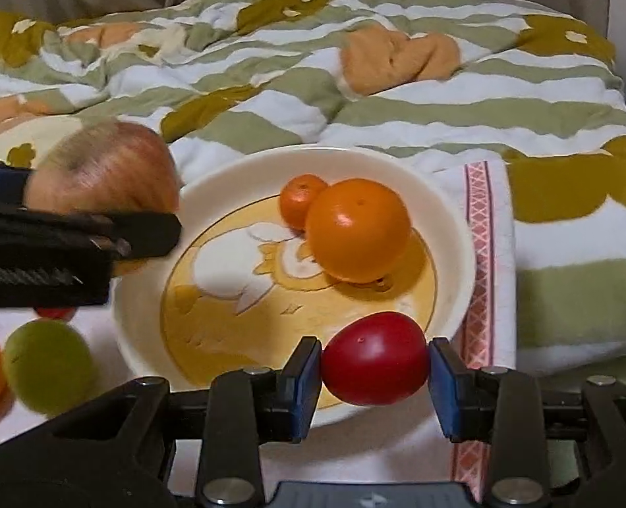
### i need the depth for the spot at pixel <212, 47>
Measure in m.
1.04 metres.

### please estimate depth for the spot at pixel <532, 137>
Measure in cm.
63 centimetres.

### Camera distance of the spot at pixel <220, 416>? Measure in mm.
83 millimetres.

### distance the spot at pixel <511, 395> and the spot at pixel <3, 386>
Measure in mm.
298 millimetres.

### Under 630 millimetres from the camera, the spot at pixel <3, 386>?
Yes.

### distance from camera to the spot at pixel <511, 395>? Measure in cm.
9 centimetres.

